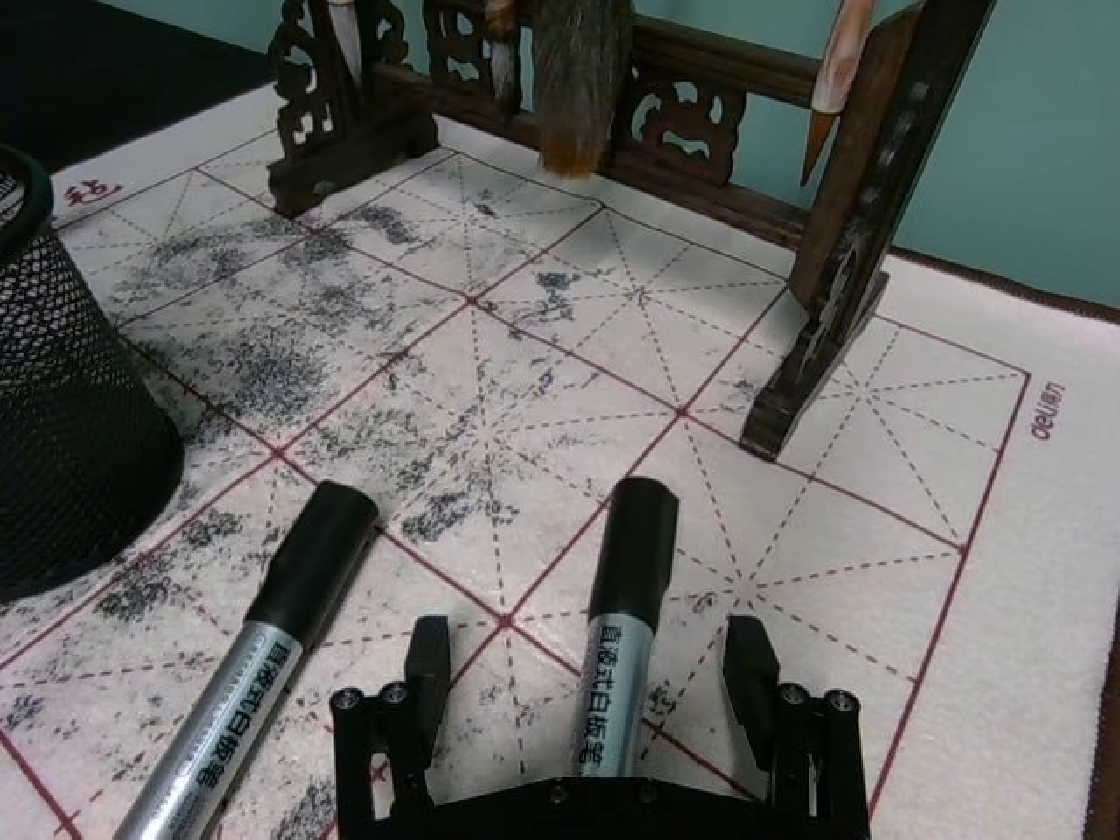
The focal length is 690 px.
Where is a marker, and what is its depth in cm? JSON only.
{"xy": [312, 567], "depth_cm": 18.8}
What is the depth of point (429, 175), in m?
0.365
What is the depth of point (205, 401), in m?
0.251
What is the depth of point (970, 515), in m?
0.220
